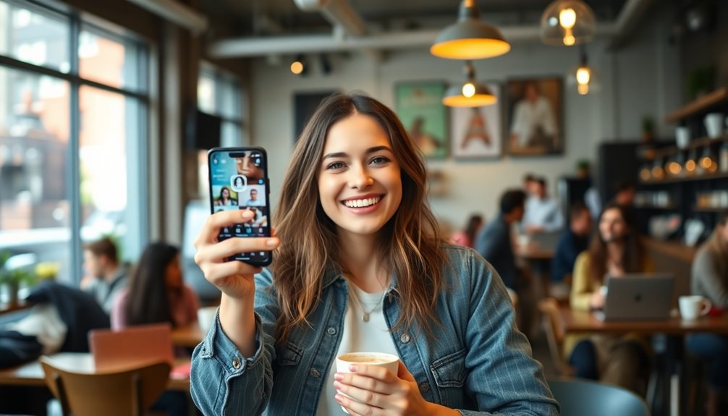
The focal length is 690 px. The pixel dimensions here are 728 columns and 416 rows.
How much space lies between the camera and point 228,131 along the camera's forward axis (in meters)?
10.2

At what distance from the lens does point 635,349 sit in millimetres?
3924

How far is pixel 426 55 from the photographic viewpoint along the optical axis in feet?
34.9

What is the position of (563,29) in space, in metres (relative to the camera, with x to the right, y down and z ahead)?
(1.02, -0.92, 3.56)

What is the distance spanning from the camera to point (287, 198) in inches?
63.6

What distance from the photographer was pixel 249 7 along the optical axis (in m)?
9.49

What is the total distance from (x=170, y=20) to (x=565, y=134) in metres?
5.95

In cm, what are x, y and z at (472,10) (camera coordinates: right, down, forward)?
(52, -95, 333)

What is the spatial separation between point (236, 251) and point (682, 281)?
6.05 metres

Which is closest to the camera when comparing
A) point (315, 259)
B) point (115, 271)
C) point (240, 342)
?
point (240, 342)

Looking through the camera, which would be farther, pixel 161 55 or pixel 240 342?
pixel 161 55

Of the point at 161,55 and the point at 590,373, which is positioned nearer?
the point at 590,373

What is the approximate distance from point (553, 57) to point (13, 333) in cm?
862

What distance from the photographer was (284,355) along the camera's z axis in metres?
1.48

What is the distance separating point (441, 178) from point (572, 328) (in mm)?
7132

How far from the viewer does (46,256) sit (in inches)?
230

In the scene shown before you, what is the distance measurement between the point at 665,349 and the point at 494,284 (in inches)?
110

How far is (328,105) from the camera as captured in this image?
155 centimetres

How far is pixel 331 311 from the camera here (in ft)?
5.01

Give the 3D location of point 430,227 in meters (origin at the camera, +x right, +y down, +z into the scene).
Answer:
(0.16, 0.05, 1.67)

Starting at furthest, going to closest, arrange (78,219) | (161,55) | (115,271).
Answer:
(161,55), (78,219), (115,271)

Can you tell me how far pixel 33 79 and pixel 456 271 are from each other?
203 inches

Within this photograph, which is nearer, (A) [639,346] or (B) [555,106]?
(A) [639,346]
